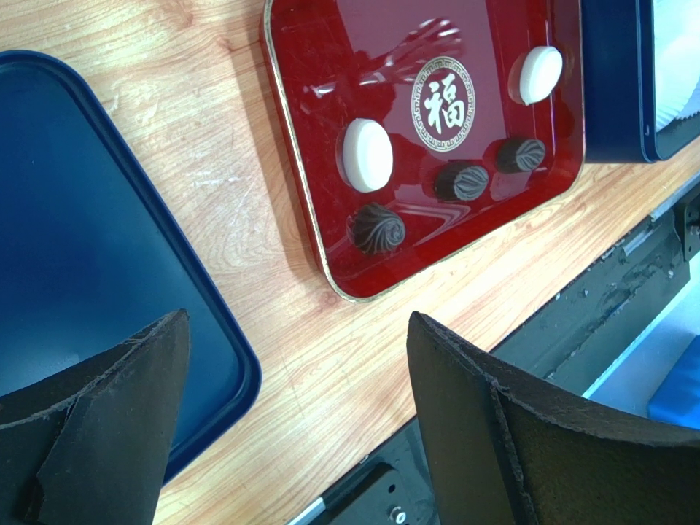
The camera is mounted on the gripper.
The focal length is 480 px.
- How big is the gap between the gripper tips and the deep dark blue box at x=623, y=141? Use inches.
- Around 12.3 inches to the deep dark blue box at x=623, y=141.
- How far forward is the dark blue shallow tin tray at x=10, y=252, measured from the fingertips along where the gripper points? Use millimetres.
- 40 millimetres or so.
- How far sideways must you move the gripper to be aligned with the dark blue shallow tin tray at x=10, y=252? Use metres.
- That's 0.113 metres to the left.
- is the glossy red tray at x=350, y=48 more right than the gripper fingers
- yes
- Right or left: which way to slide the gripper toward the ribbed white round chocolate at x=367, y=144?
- Pretty sure it's right.
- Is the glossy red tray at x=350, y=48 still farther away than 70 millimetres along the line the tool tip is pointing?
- yes
